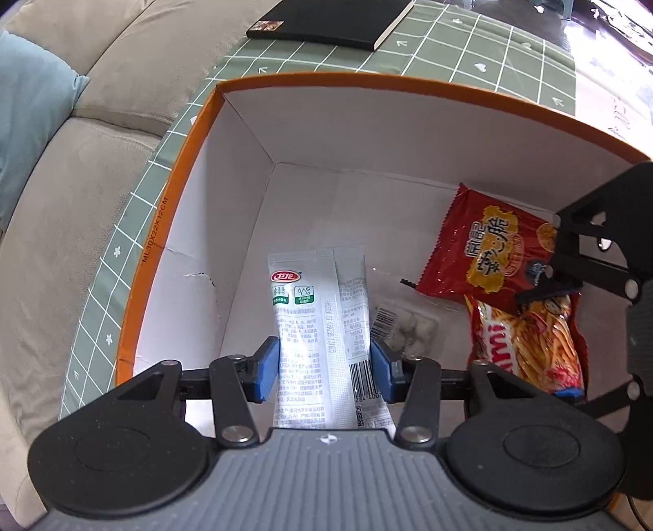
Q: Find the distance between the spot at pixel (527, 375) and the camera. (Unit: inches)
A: Around 4.8 inches.
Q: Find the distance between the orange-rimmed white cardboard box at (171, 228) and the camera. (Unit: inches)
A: Around 6.6 inches.
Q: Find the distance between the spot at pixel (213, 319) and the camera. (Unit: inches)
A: Around 8.9 inches.
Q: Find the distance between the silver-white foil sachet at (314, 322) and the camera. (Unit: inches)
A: Around 5.8 inches.
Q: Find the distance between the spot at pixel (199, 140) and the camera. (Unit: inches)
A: Around 6.7 inches.
